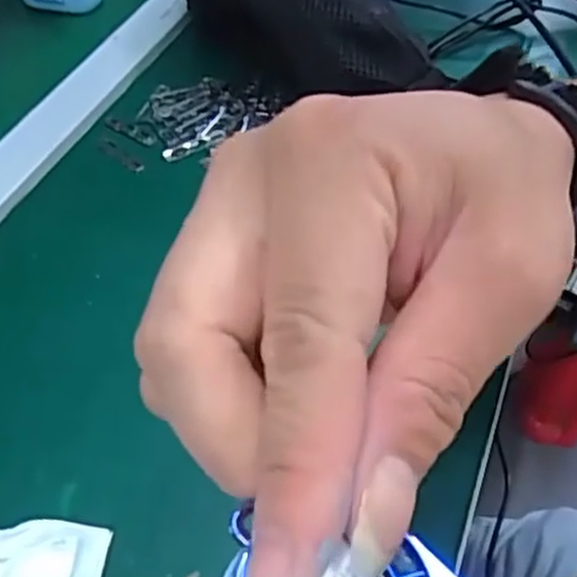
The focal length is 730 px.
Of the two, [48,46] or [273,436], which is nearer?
[273,436]

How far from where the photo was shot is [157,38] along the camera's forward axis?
0.553m

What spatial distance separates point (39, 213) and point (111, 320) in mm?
100

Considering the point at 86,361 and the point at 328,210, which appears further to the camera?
the point at 86,361

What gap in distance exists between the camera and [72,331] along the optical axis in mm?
372

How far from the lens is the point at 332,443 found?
122 mm

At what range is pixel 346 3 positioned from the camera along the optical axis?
45.9 cm

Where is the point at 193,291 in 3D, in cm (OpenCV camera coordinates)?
(-1.8, 0.0, 13.6)

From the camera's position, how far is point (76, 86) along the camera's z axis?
0.512m

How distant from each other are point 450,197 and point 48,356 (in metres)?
0.268

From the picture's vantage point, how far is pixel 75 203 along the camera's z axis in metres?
0.441

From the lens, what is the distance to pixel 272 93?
0.508 meters

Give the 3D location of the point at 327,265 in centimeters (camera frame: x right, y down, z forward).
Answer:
(0.7, -0.4, 12.8)

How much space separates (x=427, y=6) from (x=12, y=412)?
42.7 cm

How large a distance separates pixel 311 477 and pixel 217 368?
0.026 meters

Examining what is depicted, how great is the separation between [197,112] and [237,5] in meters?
0.076

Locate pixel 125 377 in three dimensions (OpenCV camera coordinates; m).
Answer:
(-0.078, 0.042, 0.350)

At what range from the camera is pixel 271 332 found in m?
0.130

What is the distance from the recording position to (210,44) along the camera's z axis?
0.507 meters

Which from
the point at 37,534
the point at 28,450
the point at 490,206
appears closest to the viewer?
the point at 490,206

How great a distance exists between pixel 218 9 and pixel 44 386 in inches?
10.63

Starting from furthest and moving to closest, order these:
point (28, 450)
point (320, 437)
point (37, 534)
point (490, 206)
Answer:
point (28, 450) → point (37, 534) → point (490, 206) → point (320, 437)

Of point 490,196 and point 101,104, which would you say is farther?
point 101,104
